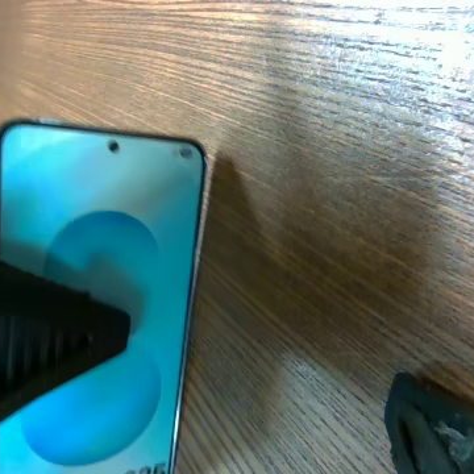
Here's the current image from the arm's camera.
> Going 40 millimetres along the direction the fingers point: short of the phone still?
yes
> To center the gripper on the phone, go left or right?
left
> on the wrist cam picture how far up or down is the phone from where the fingers aim
(Unit: mm) Positive means up.
+29
